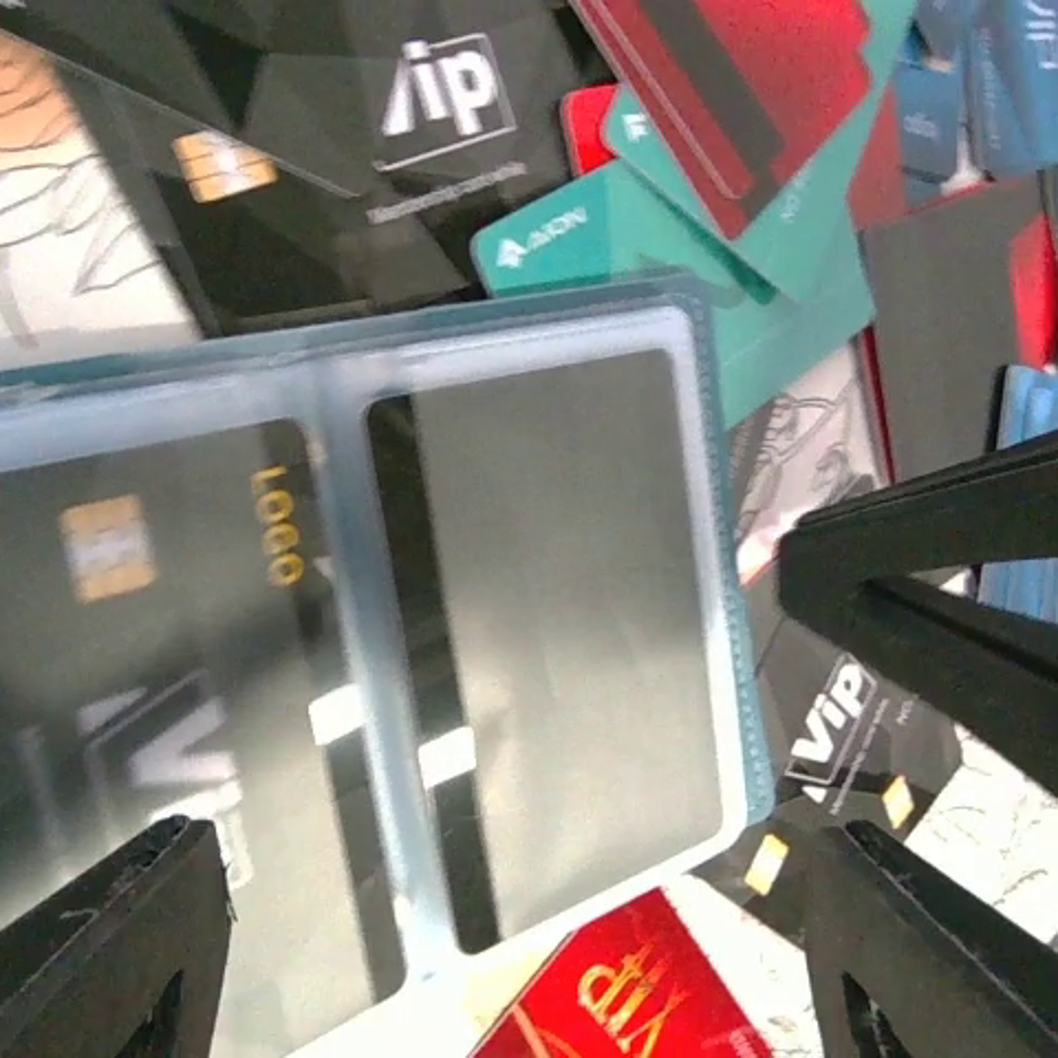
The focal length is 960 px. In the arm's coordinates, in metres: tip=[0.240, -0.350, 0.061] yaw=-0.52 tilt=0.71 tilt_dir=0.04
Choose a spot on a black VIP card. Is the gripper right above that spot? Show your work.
Black VIP card: at (87, 600)
Where the gripper would land: (336, 761)
Offset right in the picture ≈ -0.031 m
Offset up in the picture ≈ 0.026 m
Picture right, in the arm's axes = (cos(yaw), sin(yaw)) = (cos(-0.52), sin(-0.52)) = (0.868, -0.497)
Picture up, in the arm's axes = (-sin(yaw), cos(yaw)) = (0.497, 0.868)
Move = offset right * picture right + offset up * picture up = -0.031 * (0.868, -0.497) + 0.026 * (0.497, 0.868) = (-0.014, 0.038) m
New position = tip + move = (0.240, -0.350) + (-0.014, 0.038) = (0.226, -0.312) m
Length of the move = sqrt((-0.014)^2 + 0.038^2) = 0.040 m
Lined up (within 0.02 m)? 0.040 >= 0.02, so no
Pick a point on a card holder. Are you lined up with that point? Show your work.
Card holder: at (294, 589)
Where the gripper would land: (336, 761)
Offset right in the picture ≈ -0.005 m
Offset up in the picture ≈ 0.025 m
Picture right, in the arm's axes = (cos(yaw), sin(yaw)) = (cos(-0.52), sin(-0.52)) = (0.868, -0.497)
Picture up, in the arm's axes = (-sin(yaw), cos(yaw)) = (0.497, 0.868)
Move = offset right * picture right + offset up * picture up = -0.005 * (0.868, -0.497) + 0.025 * (0.497, 0.868) = (0.008, 0.024) m
New position = tip + move = (0.240, -0.350) + (0.008, 0.024) = (0.248, -0.326) m
Length of the move = sqrt(0.008^2 + 0.024^2) = 0.025 m
Lined up (within 0.02 m)? 0.025 >= 0.02, so no
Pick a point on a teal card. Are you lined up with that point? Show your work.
Teal card: at (598, 232)
Where the gripper would land: (336, 761)
Offset right in the picture ≈ 0.052 m
Offset up in the picture ≈ 0.078 m
Picture right, in the arm's axes = (cos(yaw), sin(yaw)) = (cos(-0.52), sin(-0.52)) = (0.868, -0.497)
Picture up, in the arm's axes = (-sin(yaw), cos(yaw)) = (0.497, 0.868)
Move = offset right * picture right + offset up * picture up = 0.052 * (0.868, -0.497) + 0.078 * (0.497, 0.868) = (0.084, 0.042) m
New position = tip + move = (0.240, -0.350) + (0.084, 0.042) = (0.324, -0.308) m
Length of the move = sqrt(0.084^2 + 0.042^2) = 0.094 m
Lined up (within 0.02 m)? 0.094 >= 0.02, so no
